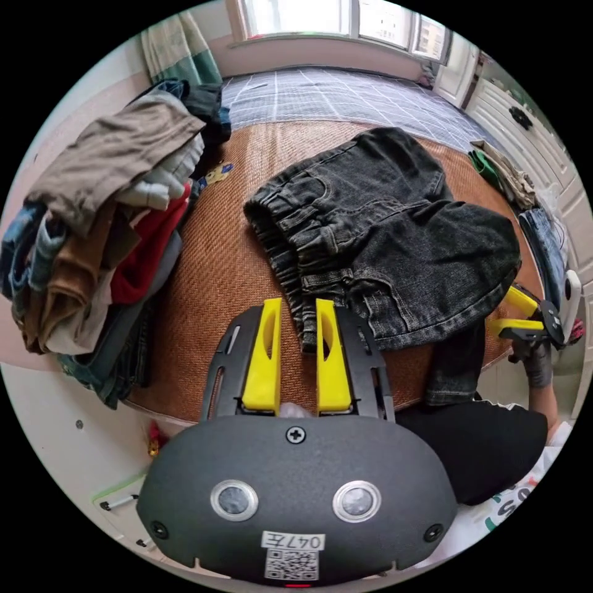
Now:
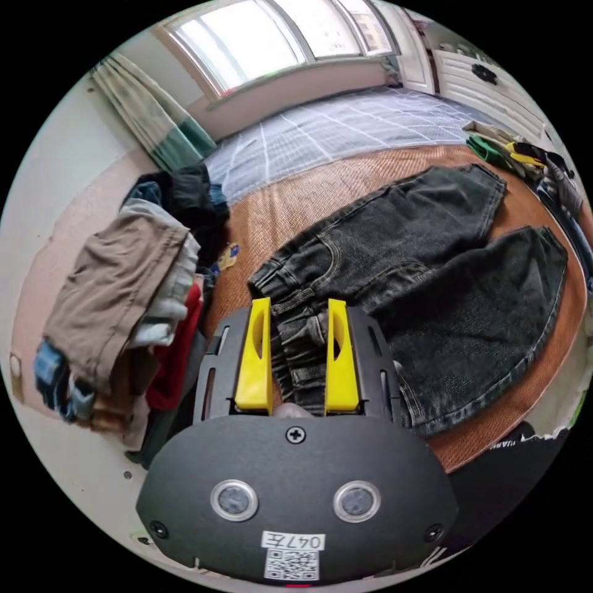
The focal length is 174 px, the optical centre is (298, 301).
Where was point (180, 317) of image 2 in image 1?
[176, 193]
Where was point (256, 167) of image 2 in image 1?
[263, 106]
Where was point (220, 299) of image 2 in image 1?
[203, 208]
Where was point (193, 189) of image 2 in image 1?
[207, 102]
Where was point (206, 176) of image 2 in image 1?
[219, 97]
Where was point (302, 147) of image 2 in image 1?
[314, 102]
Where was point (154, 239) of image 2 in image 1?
[172, 122]
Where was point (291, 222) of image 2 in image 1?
[290, 156]
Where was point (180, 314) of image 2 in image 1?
[177, 191]
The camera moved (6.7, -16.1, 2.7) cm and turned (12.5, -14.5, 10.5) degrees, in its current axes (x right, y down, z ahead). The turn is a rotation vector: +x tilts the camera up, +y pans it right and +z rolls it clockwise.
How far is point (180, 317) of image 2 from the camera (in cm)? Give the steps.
Match in image 1: (176, 193)
Lens distortion: too large to triangulate
Depth by eye ≈ 37.0 cm
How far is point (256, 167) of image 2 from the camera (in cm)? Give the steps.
Match in image 1: (263, 106)
Lens distortion: too large to triangulate
Depth by eye ≈ 114.9 cm
